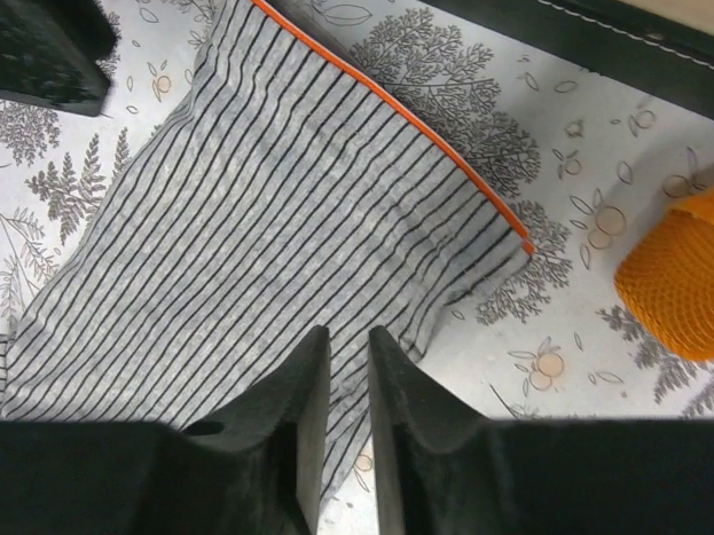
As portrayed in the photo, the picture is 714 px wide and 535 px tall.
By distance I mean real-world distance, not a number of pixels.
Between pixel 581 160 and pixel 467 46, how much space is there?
62 mm

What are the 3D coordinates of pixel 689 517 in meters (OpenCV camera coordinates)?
(0.020, 0.015, 0.029)

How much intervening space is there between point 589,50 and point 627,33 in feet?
0.09

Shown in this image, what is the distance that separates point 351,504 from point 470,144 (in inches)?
6.67

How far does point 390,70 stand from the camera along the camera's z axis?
0.20 meters

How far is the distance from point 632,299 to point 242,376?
0.536 ft

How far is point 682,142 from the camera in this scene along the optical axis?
17.7cm

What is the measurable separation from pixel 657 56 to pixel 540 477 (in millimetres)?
156

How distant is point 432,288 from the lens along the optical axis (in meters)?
0.20

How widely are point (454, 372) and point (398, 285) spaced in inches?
1.75

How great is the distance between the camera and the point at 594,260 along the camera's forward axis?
0.19 metres

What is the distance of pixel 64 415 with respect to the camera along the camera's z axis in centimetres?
26.3

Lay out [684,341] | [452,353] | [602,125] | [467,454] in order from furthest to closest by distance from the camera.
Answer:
[452,353], [602,125], [684,341], [467,454]

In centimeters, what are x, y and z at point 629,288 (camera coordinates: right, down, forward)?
(8.6, 0.7, 15.7)

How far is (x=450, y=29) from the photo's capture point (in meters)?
0.19

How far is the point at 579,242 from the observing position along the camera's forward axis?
7.47 inches

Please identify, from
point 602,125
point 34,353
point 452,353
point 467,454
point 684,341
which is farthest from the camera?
point 34,353

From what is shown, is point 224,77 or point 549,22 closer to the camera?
point 549,22

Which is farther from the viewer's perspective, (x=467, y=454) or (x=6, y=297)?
(x=6, y=297)

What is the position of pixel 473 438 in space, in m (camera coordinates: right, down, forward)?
(0.009, 0.013, 0.039)

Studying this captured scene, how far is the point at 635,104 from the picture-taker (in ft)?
0.59

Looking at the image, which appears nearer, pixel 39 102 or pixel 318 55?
pixel 39 102

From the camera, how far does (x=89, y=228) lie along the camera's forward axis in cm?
25.1
